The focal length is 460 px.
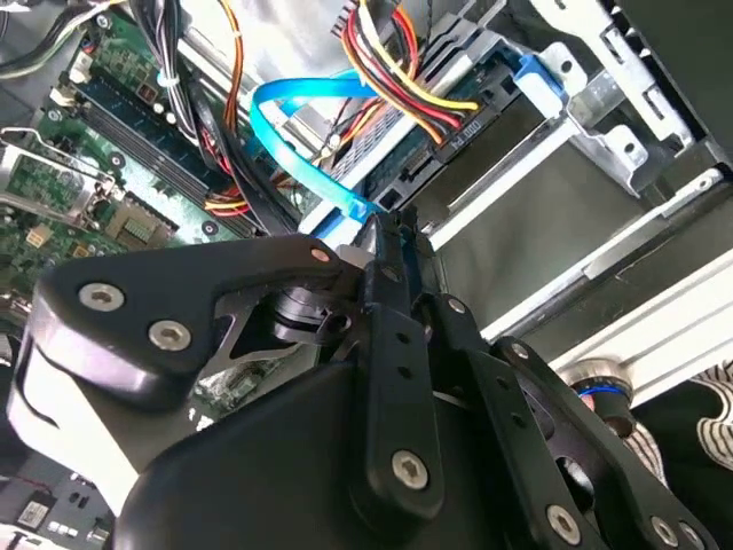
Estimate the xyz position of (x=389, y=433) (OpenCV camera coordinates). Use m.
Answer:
(0.004, 0.024, 0.067)

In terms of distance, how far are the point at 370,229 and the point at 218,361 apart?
0.227 ft

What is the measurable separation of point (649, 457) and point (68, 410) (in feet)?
2.547

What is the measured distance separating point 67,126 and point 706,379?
2.572 feet

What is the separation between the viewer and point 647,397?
436 millimetres

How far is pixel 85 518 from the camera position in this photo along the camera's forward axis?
1.014 feet

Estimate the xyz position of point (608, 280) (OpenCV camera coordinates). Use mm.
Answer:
(86, 3, 159)

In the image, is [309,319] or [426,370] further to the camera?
[309,319]

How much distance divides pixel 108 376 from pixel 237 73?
0.234 metres

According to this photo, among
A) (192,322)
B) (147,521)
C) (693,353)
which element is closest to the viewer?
(147,521)

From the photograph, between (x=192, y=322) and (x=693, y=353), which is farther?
(x=693, y=353)

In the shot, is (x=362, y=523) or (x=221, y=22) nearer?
(x=362, y=523)

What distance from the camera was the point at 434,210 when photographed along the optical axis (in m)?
0.170

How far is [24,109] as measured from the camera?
11.63 inches

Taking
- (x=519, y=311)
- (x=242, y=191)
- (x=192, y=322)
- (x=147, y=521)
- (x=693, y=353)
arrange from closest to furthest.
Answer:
1. (x=147, y=521)
2. (x=192, y=322)
3. (x=519, y=311)
4. (x=242, y=191)
5. (x=693, y=353)

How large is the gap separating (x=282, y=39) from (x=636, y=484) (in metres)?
0.285

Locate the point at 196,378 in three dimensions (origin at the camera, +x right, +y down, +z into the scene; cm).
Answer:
(-2.5, 1.6, 6.9)

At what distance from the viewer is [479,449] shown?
0.267ft

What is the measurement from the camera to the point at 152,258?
0.266 ft

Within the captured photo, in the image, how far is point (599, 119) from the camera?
0.151 m

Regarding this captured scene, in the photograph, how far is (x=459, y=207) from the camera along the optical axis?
16.9cm

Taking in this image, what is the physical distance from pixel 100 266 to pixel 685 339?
0.463 meters

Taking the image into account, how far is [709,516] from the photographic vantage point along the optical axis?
584mm
